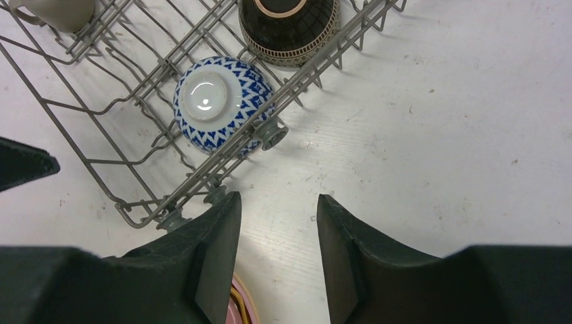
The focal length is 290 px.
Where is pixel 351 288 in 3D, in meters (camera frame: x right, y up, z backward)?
(0.017, -0.032, -0.074)

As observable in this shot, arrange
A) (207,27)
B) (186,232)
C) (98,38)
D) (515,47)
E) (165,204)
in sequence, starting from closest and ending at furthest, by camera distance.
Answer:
1. (186,232)
2. (165,204)
3. (515,47)
4. (207,27)
5. (98,38)

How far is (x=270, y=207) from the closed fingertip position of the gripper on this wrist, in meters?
0.187

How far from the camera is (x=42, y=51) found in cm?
40.2

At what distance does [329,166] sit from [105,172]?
0.945ft

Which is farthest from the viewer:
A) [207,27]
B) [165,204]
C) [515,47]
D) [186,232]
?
[207,27]

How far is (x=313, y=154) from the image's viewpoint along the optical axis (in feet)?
1.071

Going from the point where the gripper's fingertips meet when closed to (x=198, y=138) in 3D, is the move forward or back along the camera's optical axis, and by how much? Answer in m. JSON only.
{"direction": "forward", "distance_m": 0.155}

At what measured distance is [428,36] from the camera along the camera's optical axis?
0.309m

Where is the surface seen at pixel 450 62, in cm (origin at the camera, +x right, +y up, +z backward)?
(17.5, 10.4, -30.3)

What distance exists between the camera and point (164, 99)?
14.28 inches

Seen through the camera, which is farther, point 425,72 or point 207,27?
point 207,27

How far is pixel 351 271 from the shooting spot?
0.246 feet

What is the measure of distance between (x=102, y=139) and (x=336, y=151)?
0.303m

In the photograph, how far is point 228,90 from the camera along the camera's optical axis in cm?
28.9

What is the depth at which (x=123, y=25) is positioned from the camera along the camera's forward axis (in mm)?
376

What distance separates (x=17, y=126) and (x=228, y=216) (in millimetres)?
472

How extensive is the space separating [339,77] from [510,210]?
21.8cm

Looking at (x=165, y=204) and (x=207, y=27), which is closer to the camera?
(x=165, y=204)

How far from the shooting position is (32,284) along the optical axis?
31 mm

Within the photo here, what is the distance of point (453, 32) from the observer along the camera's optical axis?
30.5 centimetres

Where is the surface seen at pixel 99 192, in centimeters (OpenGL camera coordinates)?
(-24.1, -4.1, -37.9)

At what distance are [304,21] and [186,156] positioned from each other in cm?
20.4

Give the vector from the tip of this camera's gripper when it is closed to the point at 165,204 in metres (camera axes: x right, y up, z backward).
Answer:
(-0.107, -0.022, -0.121)

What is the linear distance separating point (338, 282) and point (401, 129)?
252 millimetres

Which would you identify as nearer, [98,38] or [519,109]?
[519,109]

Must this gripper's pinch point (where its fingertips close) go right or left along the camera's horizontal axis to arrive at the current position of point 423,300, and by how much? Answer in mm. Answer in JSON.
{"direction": "right", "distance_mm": 24}
